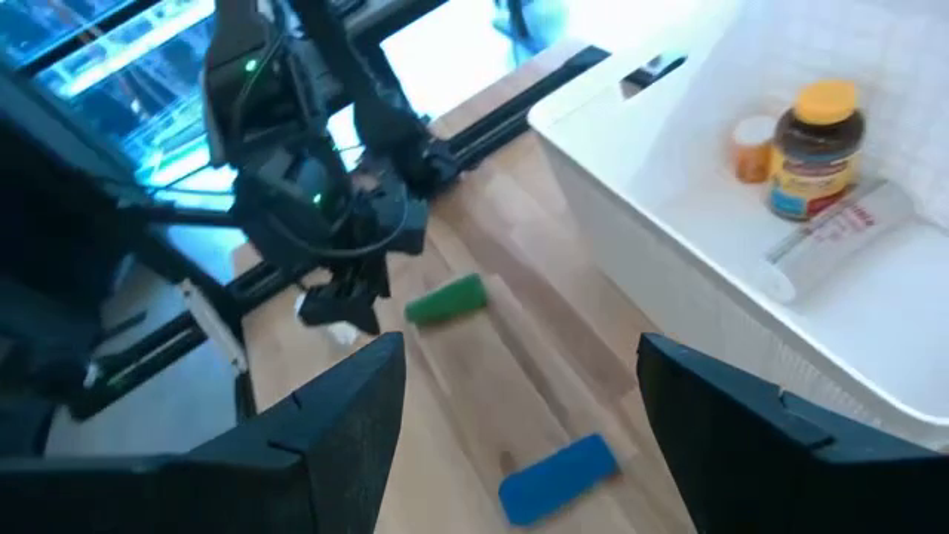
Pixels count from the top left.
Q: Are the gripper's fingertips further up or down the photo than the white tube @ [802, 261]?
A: down
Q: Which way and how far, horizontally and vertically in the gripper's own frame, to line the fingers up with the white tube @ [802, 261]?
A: 0.29 meters right, 0.09 meters down
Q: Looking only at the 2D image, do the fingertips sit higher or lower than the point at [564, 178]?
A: lower
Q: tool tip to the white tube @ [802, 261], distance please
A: 0.44 meters
